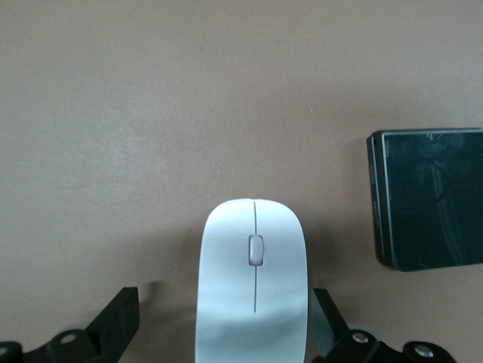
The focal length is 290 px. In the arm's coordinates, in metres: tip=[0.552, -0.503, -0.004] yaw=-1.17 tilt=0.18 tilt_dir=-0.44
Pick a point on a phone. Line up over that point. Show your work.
Phone: pixel (428, 198)
Where the gripper would land: (225, 295)
Offset right in the picture ≈ 0.115 m
Offset up in the picture ≈ 0.052 m
Picture right, in the arm's axes = (cos(yaw), sin(yaw)) = (cos(-1.17), sin(-1.17)) = (0.390, -0.921)
Picture up, in the arm's axes = (-sin(yaw), cos(yaw)) = (0.921, 0.390)
Move = offset right * picture right + offset up * picture up = 0.115 * (0.390, -0.921) + 0.052 * (0.921, 0.390) = (0.093, -0.086) m
New position = tip + move = (0.552, -0.503) + (0.093, -0.086) = (0.645, -0.589) m
Distance to move = sqrt(0.093^2 + (-0.086)^2) = 0.127 m
Already lined up (within 0.02 m)? 0.127 >= 0.02, so no
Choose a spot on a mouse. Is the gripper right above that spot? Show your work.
Mouse: pixel (254, 290)
Where the gripper would land: (225, 295)
Offset right in the picture ≈ 0.012 m
Offset up in the picture ≈ 0.009 m
Picture right, in the arm's axes = (cos(yaw), sin(yaw)) = (cos(-1.17), sin(-1.17)) = (0.390, -0.921)
Picture up, in the arm's axes = (-sin(yaw), cos(yaw)) = (0.921, 0.390)
Move = offset right * picture right + offset up * picture up = 0.012 * (0.390, -0.921) + 0.009 * (0.921, 0.390) = (0.013, -0.008) m
New position = tip + move = (0.552, -0.503) + (0.013, -0.008) = (0.565, -0.511) m
Distance to move = sqrt(0.013^2 + (-0.008)^2) = 0.015 m
Lined up (within 0.02 m)? 0.015 < 0.02, so yes
